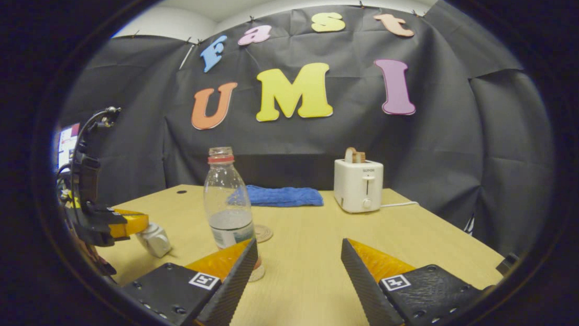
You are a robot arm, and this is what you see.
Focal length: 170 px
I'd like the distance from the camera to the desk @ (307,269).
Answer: 23.3 cm
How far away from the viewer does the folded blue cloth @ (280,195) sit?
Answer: 61.7 cm
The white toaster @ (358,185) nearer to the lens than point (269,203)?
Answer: yes
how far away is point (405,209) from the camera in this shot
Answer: 44.6 cm
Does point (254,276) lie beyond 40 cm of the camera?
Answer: no
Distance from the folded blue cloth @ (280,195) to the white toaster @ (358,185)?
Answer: 28.5 cm
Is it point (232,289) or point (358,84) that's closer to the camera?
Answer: point (232,289)
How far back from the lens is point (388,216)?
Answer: 41.9 cm
